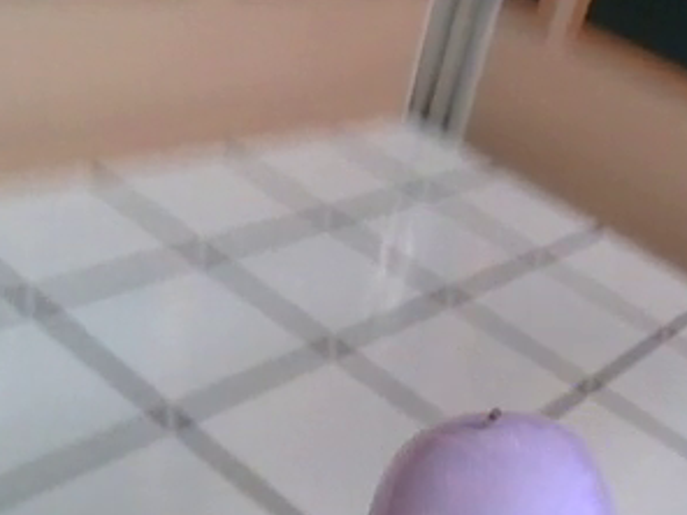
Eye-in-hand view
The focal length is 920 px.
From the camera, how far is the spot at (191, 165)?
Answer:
Roughly 61.2 cm.
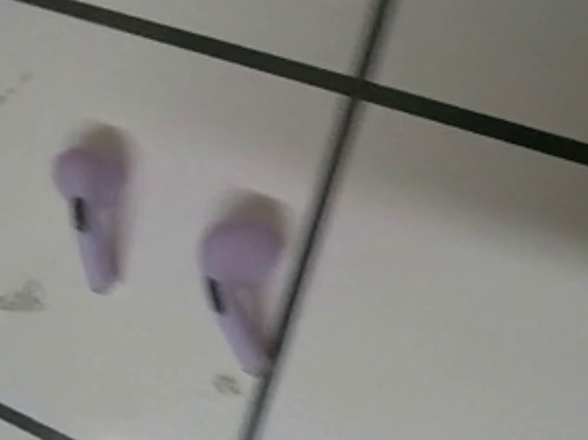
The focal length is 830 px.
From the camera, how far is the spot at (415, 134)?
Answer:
Roughly 16.7 cm.
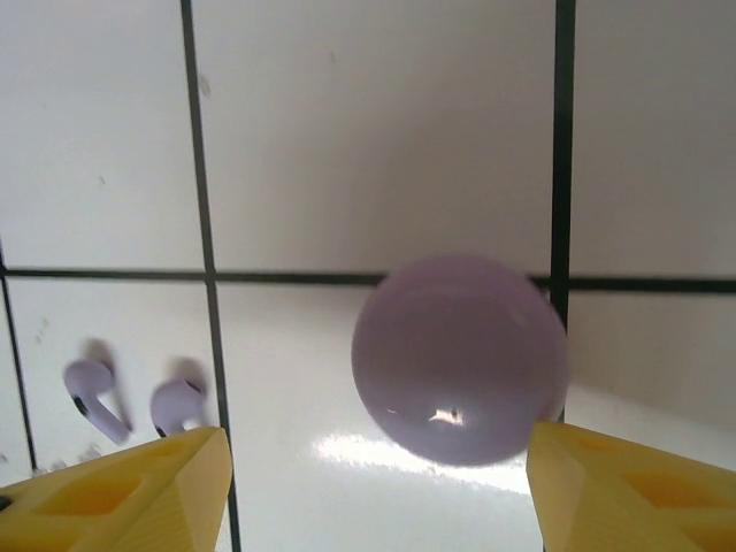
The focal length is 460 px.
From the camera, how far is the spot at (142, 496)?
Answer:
Roughly 6.4 cm.
